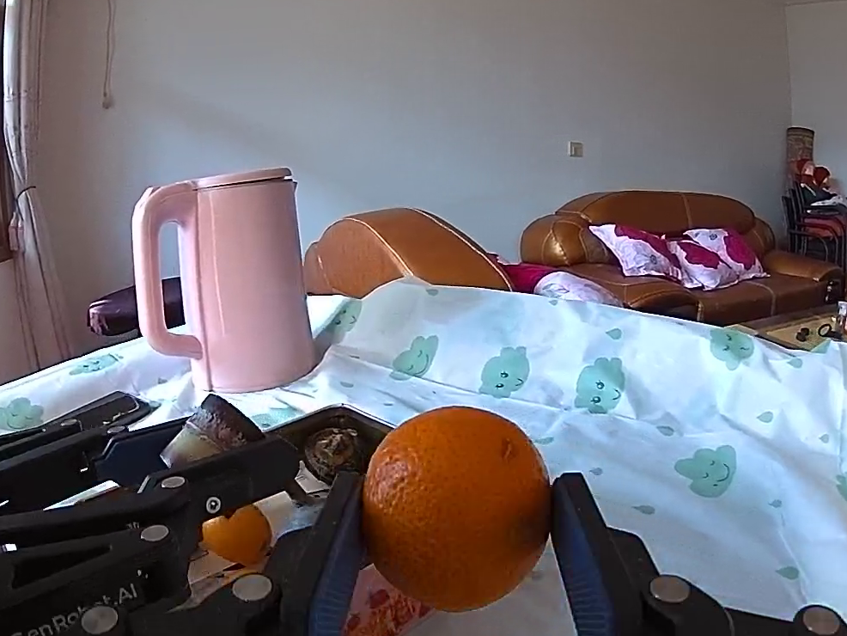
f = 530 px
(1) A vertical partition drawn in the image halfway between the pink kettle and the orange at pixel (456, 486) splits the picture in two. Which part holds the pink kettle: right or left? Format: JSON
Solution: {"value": "left"}
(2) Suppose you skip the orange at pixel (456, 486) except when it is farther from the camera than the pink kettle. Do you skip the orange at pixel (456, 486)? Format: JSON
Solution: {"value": "yes"}
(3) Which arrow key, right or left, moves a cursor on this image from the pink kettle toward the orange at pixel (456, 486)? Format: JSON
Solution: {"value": "right"}
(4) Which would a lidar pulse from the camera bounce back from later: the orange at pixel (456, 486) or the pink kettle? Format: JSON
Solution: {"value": "the pink kettle"}
